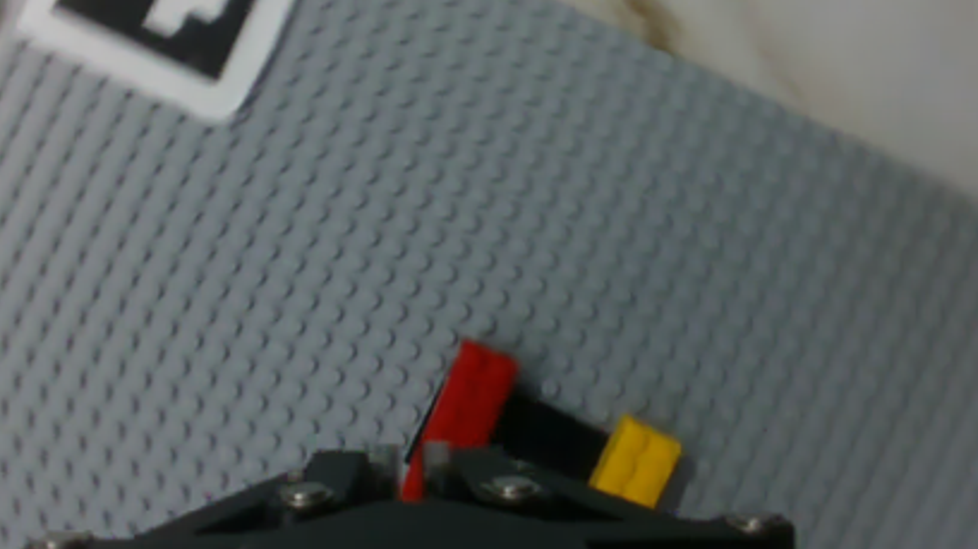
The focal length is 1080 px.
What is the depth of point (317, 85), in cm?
30.5
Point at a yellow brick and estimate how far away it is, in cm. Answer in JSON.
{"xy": [643, 454], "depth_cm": 28.9}
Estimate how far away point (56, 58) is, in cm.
30.5
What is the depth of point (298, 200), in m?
0.304
